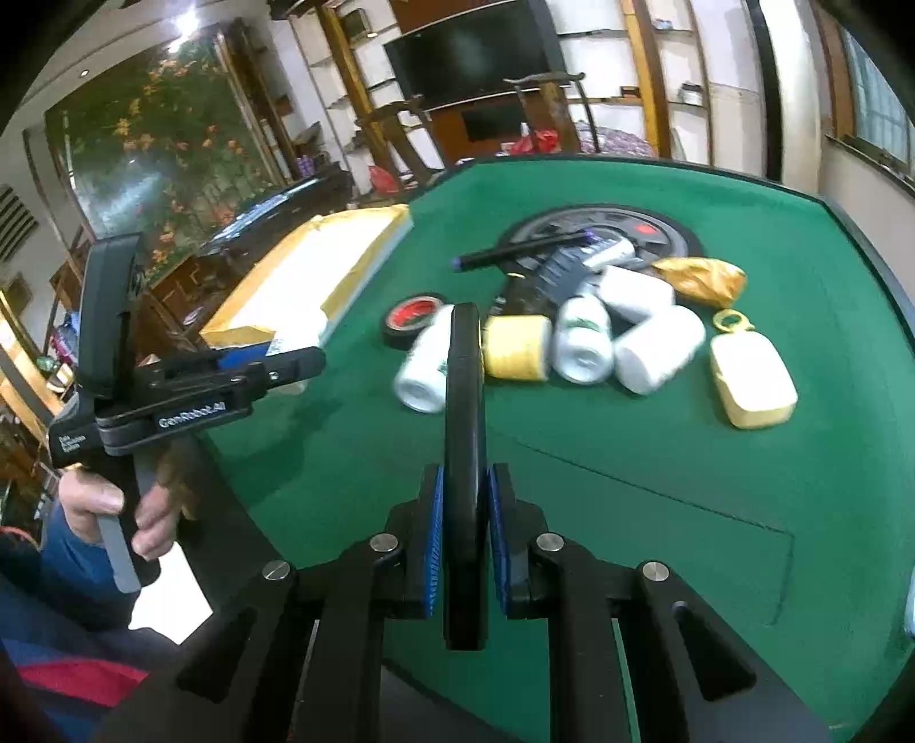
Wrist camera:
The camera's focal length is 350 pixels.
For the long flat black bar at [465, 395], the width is 1.4 cm.
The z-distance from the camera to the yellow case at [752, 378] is 17.0 cm.
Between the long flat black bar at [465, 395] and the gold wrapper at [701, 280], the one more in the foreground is the long flat black bar.
